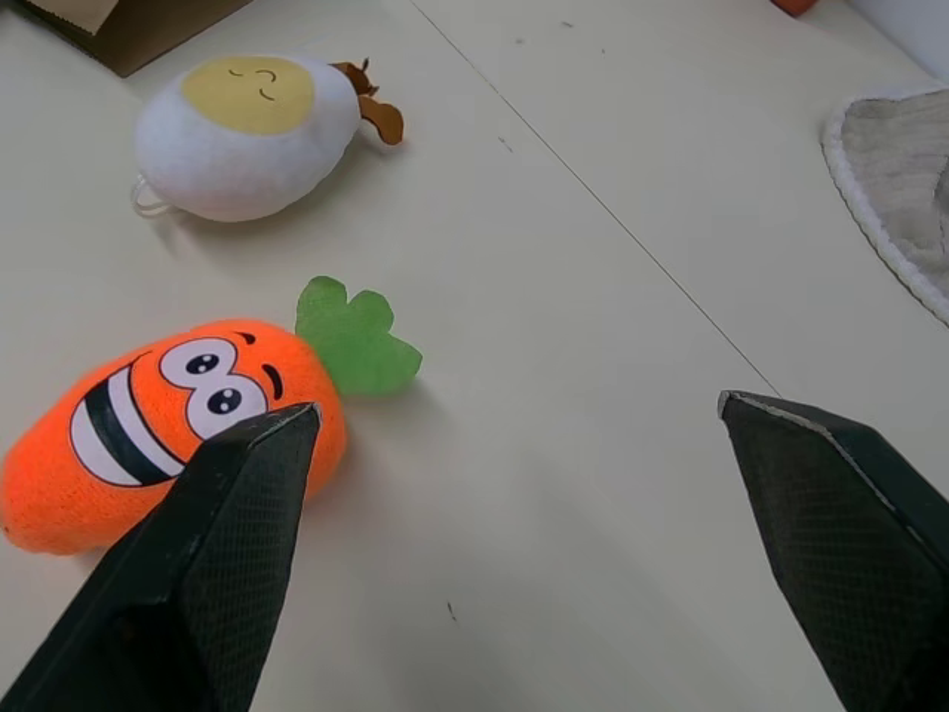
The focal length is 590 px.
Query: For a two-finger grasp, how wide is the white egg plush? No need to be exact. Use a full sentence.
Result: From the image, the width of the white egg plush is estimated at 68 millimetres.
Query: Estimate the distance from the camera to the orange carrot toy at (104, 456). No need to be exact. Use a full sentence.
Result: From where the picture was taken, the orange carrot toy at (104, 456) is about 160 millimetres away.
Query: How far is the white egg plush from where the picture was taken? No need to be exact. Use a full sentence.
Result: Looking through the camera, the white egg plush is about 232 millimetres away.
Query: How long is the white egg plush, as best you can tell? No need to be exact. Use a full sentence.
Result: At full length, the white egg plush measures close to 128 millimetres.
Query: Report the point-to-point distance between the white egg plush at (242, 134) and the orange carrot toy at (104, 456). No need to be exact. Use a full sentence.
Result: The straight-line distance between the white egg plush at (242, 134) and the orange carrot toy at (104, 456) is 137 millimetres.
